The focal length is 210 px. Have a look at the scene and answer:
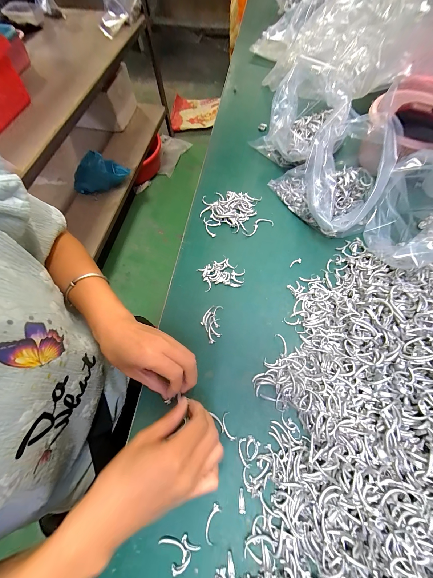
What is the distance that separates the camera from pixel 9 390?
0.511ft

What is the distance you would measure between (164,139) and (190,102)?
381mm

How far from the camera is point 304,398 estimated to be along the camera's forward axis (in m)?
0.250

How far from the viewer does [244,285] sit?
1.053 ft

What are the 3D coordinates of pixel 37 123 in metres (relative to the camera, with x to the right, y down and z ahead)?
(-0.679, -0.628, 0.789)

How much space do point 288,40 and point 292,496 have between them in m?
0.882

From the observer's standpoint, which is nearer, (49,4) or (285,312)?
(285,312)

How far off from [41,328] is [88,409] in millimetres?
144

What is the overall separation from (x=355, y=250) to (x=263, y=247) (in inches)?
5.87

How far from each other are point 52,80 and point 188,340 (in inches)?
46.21

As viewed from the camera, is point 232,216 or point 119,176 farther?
point 119,176

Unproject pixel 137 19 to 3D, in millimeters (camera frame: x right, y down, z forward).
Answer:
(-360, -1224, 945)

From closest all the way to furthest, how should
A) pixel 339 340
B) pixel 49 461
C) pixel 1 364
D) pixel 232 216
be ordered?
pixel 1 364 → pixel 49 461 → pixel 339 340 → pixel 232 216

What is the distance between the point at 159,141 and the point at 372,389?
1.622 meters

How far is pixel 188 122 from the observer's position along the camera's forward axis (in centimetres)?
148.4

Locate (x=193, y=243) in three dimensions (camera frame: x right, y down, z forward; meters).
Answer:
(-0.039, -0.077, 0.353)

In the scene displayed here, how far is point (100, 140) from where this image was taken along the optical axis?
4.132 feet

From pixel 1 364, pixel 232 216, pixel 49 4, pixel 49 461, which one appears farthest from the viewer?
pixel 49 4

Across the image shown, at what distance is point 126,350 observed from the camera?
0.753ft

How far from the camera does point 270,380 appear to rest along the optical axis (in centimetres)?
26.5

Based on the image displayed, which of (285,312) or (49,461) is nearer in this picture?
(49,461)

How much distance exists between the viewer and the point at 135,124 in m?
1.316

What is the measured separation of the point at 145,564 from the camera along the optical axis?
0.668 ft
